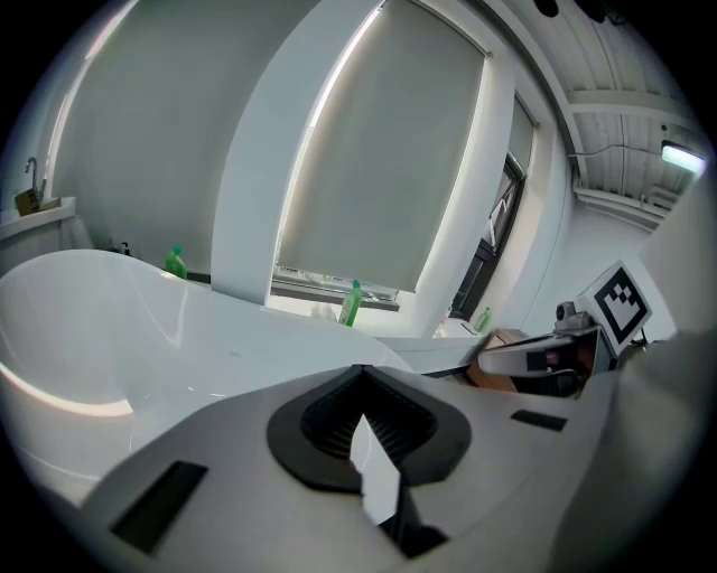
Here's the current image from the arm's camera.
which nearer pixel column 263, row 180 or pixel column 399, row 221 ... Pixel column 263, row 180
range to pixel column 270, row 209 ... 0.451 m
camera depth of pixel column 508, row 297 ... 1.119 m
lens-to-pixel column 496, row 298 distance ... 1.203 m
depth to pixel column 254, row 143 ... 0.356 m
